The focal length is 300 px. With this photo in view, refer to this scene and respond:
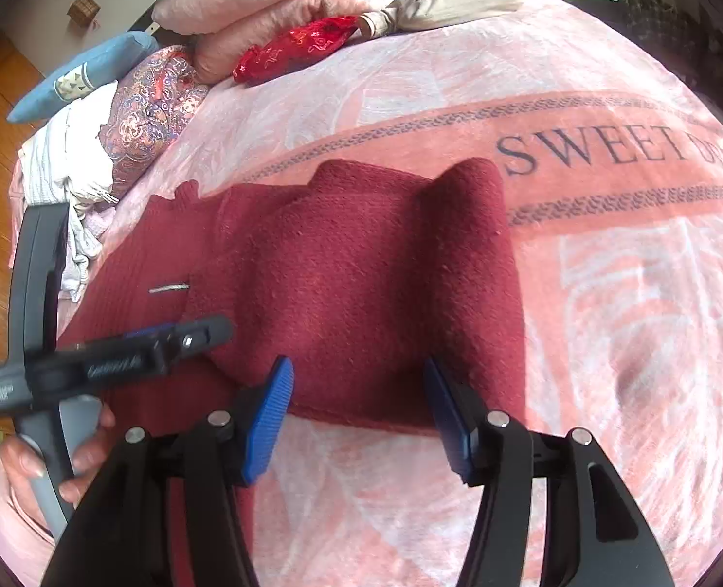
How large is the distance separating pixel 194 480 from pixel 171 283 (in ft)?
0.839

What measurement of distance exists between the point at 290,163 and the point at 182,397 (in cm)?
22.6

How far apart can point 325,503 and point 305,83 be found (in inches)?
18.33

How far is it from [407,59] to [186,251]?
0.333 metres

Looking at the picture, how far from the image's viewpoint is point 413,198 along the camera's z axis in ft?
0.485

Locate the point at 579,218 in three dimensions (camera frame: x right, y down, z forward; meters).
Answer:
(0.129, -0.044, 0.138)

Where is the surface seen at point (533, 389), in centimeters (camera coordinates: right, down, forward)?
(8.1, 4.6, 11.9)

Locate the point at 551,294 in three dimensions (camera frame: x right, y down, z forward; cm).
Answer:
(9.8, 0.1, 13.1)

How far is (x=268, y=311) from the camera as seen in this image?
0.489ft

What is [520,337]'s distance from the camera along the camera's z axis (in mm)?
107

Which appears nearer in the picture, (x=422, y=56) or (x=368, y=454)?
(x=368, y=454)

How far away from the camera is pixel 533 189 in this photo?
15.6 centimetres

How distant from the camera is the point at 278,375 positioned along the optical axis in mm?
102

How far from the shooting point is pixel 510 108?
18.6cm

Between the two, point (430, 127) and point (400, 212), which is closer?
point (400, 212)

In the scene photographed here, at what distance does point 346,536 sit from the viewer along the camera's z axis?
0.120 m

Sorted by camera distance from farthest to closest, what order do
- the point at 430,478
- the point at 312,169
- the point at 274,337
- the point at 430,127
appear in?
the point at 312,169, the point at 430,127, the point at 274,337, the point at 430,478

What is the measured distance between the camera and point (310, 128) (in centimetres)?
27.3

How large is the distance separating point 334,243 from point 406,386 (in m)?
0.079

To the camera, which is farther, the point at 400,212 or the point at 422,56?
the point at 422,56

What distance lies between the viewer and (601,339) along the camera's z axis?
0.369ft

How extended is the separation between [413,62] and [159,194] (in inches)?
16.86

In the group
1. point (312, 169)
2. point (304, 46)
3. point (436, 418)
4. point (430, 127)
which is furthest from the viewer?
point (304, 46)
